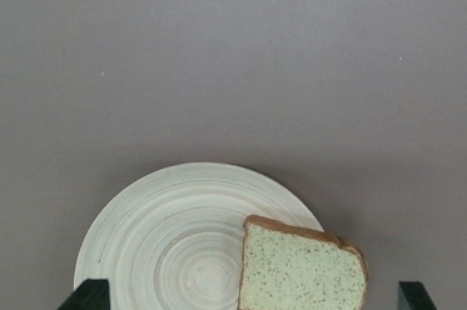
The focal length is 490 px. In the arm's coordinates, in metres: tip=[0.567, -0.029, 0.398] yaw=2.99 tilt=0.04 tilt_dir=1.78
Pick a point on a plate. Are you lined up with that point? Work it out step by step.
Plate: pixel (164, 263)
Where the gripper would land: (273, 116)
Error right in the picture ≈ -0.132 m
Error up in the picture ≈ -0.171 m
Picture right, in the arm's axes = (cos(yaw), sin(yaw)) = (cos(2.99), sin(2.99)) = (-0.989, 0.151)
Picture up, in the arm's axes = (-sin(yaw), cos(yaw)) = (-0.151, -0.989)
Move = error right · picture right + error up · picture up = -0.132 · (-0.989, 0.151) + (-0.171) · (-0.151, -0.989) = (0.156, 0.149) m
New position = tip + move = (0.567, -0.029) + (0.156, 0.149) = (0.723, 0.120) m
Length of the move = √(0.156² + 0.149²) = 0.216 m
Lined up (within 0.02 m)? 0.216 ≥ 0.02, so no
